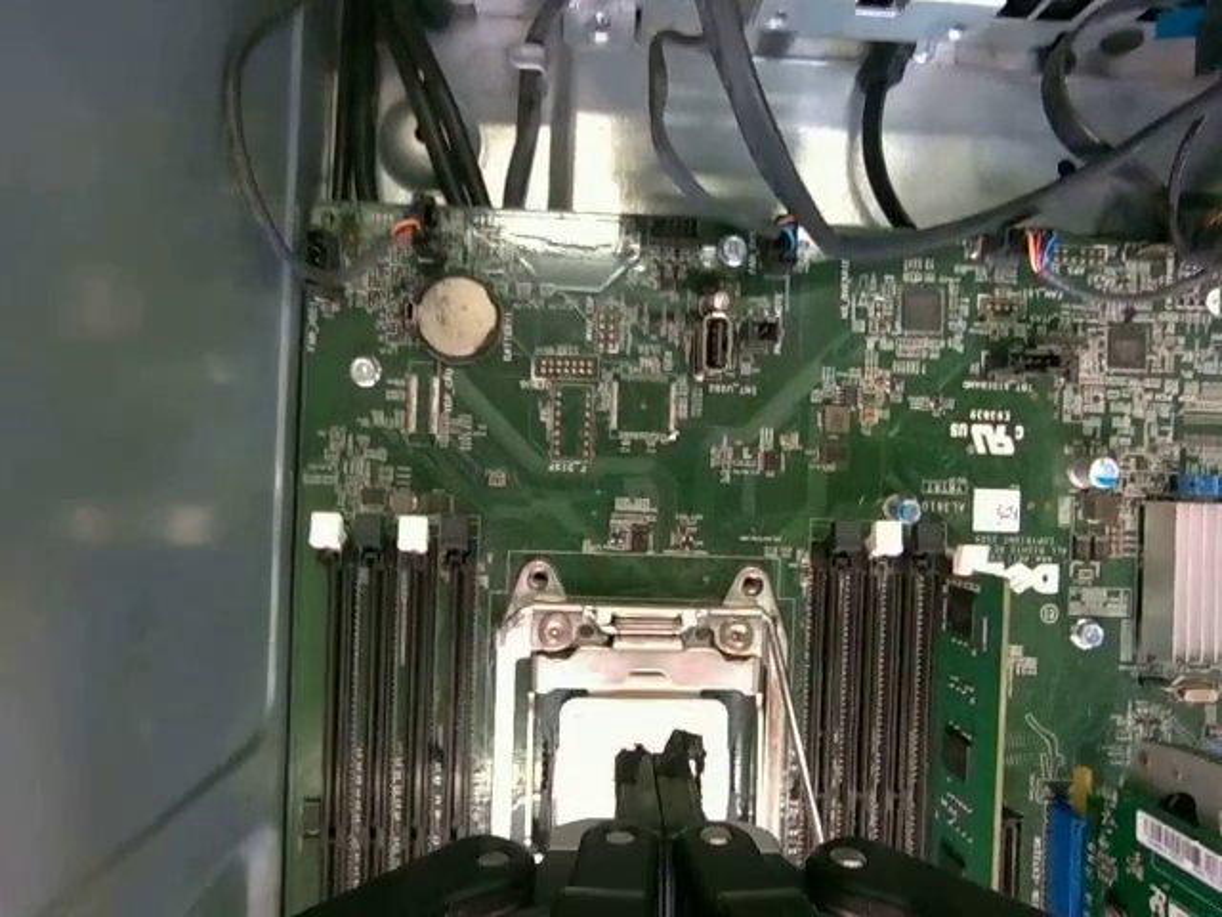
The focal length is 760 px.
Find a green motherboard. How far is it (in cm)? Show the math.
Pixel: (957, 459)
Opposite edges: (297, 561), (1191, 563)
Apparent size = sqrt((1191 - 297)^2 + (563 - 561)^2) = 894 px
Physical size ≈ 23.2 cm
Depth = focal length * physical size / apparent size = 760 * 23.2 / 894 = 19.7 cm
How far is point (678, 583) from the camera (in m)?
0.20
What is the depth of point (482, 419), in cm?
19.8
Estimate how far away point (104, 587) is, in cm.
12.0
